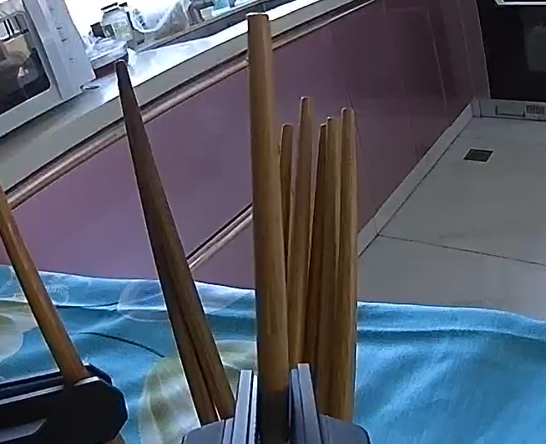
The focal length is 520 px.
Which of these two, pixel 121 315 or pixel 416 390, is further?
pixel 121 315

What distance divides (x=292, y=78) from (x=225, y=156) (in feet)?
0.982

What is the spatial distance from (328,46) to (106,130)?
0.728 m

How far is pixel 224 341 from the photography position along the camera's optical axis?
0.367 meters

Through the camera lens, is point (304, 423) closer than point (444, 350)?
Yes

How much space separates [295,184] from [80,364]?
8.6cm

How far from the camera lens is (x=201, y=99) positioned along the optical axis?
3.404ft

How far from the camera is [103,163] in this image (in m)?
0.875

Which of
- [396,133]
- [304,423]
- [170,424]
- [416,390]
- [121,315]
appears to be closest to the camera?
[304,423]

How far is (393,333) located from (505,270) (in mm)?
1227

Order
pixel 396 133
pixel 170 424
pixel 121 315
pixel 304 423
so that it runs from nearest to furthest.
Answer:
pixel 304 423
pixel 170 424
pixel 121 315
pixel 396 133

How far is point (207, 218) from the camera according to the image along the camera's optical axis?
1.091 metres

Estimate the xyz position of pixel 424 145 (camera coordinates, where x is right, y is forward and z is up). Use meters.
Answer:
(0.587, 1.923, 0.303)

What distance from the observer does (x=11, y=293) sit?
531 mm

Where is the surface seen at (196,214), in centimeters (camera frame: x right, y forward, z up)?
(-15.9, 106.1, 1.6)

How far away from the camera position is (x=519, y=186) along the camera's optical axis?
1726mm

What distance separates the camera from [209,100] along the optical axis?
3.463 feet

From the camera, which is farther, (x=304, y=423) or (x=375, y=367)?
(x=375, y=367)

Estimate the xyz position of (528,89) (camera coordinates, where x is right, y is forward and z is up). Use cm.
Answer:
(115.0, 206.3, 61.2)

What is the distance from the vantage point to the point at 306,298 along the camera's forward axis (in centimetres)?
15.9

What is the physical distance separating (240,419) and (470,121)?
2.413 m

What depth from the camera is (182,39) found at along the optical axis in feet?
4.685

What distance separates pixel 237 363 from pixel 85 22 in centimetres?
148.9
